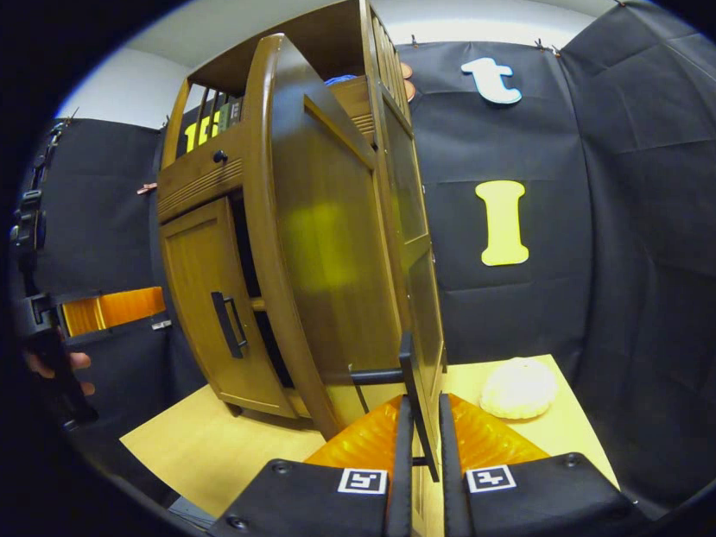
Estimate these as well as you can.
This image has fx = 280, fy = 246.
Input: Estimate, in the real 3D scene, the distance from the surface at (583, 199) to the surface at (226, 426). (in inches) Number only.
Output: 58
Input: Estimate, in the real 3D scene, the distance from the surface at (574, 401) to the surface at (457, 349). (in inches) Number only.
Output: 22
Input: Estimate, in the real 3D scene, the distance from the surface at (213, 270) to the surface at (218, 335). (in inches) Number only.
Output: 6
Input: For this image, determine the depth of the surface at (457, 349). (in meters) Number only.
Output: 0.95
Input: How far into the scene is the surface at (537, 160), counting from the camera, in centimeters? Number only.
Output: 75
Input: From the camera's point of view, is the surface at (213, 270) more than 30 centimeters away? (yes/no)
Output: yes
